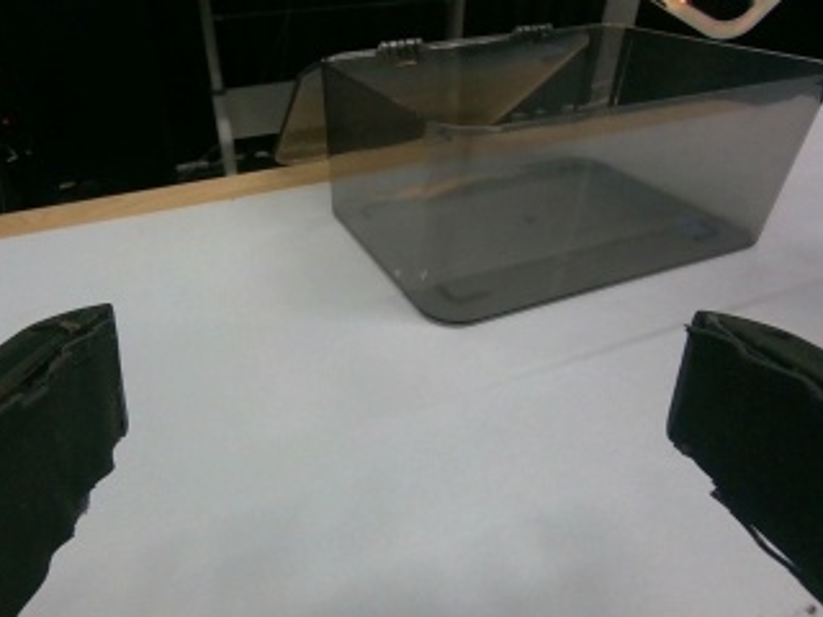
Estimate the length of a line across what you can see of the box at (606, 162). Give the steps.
True size ≈ 25.9 cm
Endpoints: (332, 193), (804, 140)
Size in the image = √((804 − 332)² + (193 − 140)²) = 475 px
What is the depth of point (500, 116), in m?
0.411
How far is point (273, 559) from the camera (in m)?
0.178
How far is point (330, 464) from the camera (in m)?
0.208
